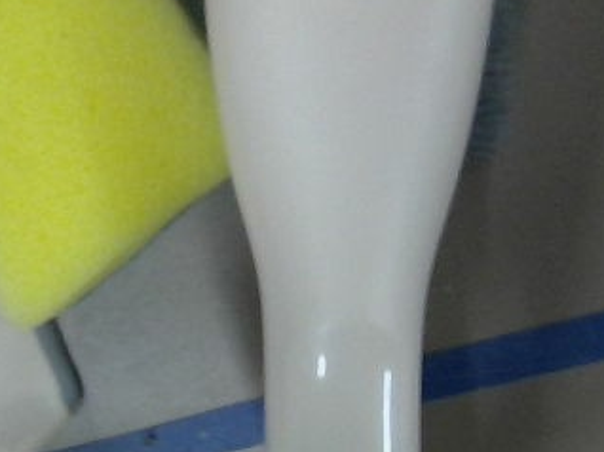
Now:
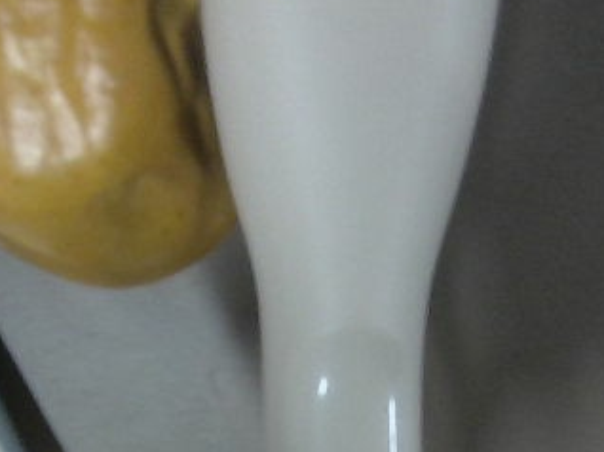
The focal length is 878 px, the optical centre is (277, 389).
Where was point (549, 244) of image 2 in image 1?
out of view
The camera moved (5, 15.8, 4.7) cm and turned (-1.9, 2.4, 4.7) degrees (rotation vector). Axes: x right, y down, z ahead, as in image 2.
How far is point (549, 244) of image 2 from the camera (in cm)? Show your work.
In image 1: out of view, so can't triangulate
Depth by eye ≈ 18.5 cm
